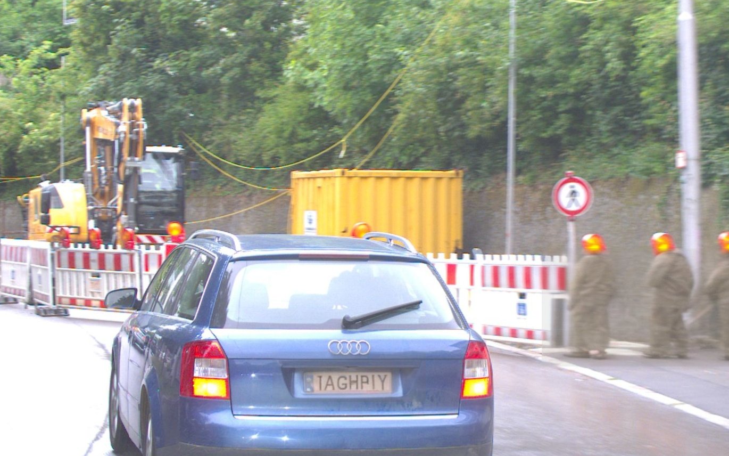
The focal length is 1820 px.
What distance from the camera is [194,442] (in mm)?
8155

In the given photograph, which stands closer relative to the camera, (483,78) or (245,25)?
(483,78)

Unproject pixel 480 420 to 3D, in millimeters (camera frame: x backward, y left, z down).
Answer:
(-8195, -521, 859)

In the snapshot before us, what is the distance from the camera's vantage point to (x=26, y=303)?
101 ft

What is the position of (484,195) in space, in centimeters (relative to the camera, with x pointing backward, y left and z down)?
(-3178, -209, -56)

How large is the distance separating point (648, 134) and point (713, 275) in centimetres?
671

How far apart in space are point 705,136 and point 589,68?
5.37 metres

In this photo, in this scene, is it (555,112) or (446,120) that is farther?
(446,120)

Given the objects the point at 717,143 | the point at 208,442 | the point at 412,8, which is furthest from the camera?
the point at 412,8

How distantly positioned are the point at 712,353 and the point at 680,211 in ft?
13.5

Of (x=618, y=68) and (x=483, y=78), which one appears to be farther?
(x=483, y=78)

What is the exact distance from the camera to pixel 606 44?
25855 mm

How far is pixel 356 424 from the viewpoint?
802 cm

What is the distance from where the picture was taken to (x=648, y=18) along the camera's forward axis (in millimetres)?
24780

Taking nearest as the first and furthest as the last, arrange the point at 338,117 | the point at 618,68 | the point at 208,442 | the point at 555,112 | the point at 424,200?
the point at 208,442
the point at 618,68
the point at 555,112
the point at 424,200
the point at 338,117

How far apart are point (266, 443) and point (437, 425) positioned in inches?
30.9

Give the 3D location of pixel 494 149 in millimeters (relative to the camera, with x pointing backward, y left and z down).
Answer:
(-32021, -2279, -1358)

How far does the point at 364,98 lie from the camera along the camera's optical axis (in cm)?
3588

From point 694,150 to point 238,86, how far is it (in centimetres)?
2162

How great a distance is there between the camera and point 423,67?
31255 mm

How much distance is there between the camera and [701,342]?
64.3 ft

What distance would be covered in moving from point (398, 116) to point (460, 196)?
5.79 metres

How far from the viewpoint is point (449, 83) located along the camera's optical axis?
30853 mm
